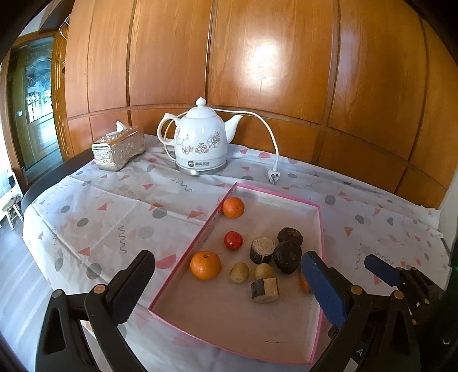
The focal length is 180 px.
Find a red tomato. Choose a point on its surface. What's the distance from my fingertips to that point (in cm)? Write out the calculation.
Where the fingertips would meet: pixel (227, 244), depth ≈ 13.1 cm
Red tomato: pixel (233, 240), depth ≈ 25.2 cm
Ahead = object depth - fingertip depth = 25.2 - 13.1 = 12.1 cm
Right of the fingertips ≈ 0.9 cm
Down from the fingertips ≈ 2.7 cm
Straight-line distance = sqrt(ahead^2 + right^2 + down^2) = sqrt(12.1^2 + 0.9^2 + 2.7^2) = 12.4 cm
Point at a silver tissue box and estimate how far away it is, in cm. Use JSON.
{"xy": [118, 149], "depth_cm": 44.4}
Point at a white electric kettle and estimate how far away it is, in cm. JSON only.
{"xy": [200, 140], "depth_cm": 40.5}
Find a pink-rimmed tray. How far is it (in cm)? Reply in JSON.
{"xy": [197, 243], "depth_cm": 25.0}
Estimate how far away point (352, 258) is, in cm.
25.6
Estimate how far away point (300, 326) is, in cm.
16.2
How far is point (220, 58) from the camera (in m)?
0.42
